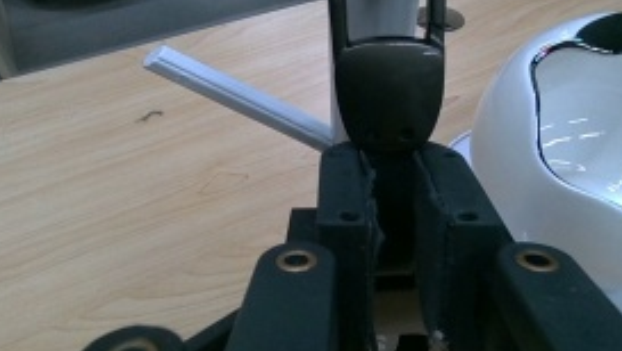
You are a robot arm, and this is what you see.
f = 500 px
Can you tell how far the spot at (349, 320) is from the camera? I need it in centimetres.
It's about 8.3 cm away.
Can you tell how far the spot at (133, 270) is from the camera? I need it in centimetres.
I'd estimate 27.3 cm.
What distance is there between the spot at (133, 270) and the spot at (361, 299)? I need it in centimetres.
It comes to 21.9 cm.
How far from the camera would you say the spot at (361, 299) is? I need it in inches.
I'd estimate 3.2 in.
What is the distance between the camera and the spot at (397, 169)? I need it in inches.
The depth is 4.3 in.
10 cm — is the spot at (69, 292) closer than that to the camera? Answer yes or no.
no
